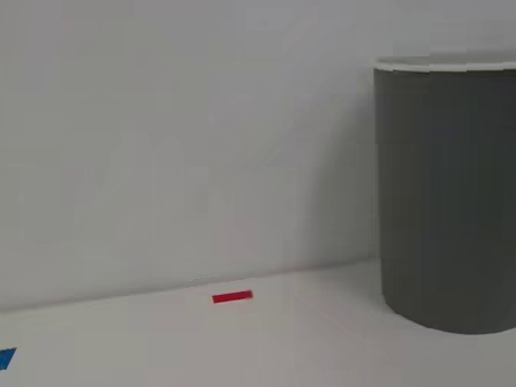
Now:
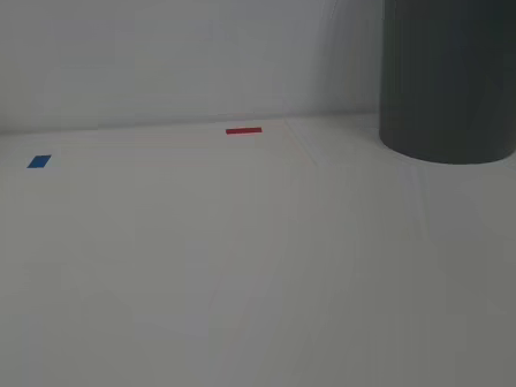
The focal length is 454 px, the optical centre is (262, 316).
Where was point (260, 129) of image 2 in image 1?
[250, 293]
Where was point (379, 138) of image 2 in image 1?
[381, 296]
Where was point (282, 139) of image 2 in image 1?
[276, 307]
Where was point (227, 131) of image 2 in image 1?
[214, 298]
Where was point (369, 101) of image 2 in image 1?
[362, 250]
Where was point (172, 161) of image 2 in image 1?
[154, 349]
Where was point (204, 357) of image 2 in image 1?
out of view
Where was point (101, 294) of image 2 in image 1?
out of view
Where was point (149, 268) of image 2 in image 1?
out of view
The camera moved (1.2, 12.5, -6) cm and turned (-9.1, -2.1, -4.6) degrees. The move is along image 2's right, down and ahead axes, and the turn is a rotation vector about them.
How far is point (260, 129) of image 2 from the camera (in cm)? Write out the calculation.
In image 1: (250, 293)
Lens distortion: small
Corrected for the turn = (250, 293) rotated by (9.1, 2.1, 4.6) degrees = (271, 219)
Disparity in y = 219 - 129 = 90 px
Pixels from centre = 219 - 316 = -97 px
Depth = (focal length * move down - pixels from centre * move ahead) / disparity = (454 * 12.5 - (-97) * (-6)) / 90 = (5675 - 582) / 90 = 5093 / 90 = 56.6 cm
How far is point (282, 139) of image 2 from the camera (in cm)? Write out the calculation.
In image 1: (276, 307)
Lens distortion: small
Corrected for the turn = (276, 307) rotated by (9.1, 2.1, 4.6) degrees = (297, 236)
Disparity in y = 236 - 139 = 97 px
Pixels from centre = 236 - 316 = -80 px
Depth = (focal length * move down - pixels from centre * move ahead) / disparity = (454 * 12.5 - (-80) * (-6)) / 97 = (5675 - 480) / 97 = 5195 / 97 = 53.6 cm
